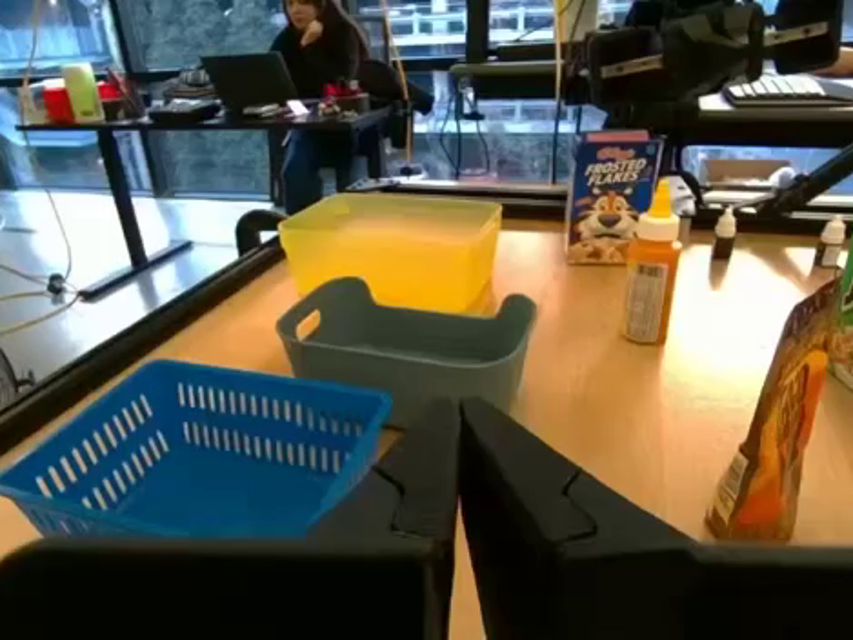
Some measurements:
1. Is the target, the blue tray @ x=213, y=451, left or right of where the fingers are?
left
2. Given the gripper's current pointing direction, how far ahead of the fingertips is the blue tray @ x=213, y=451? Answer in millimeters. Leave out the unit.
205
3. in gripper frame, up/down to the blue tray @ x=213, y=451? Answer in millimeters.
down: 138
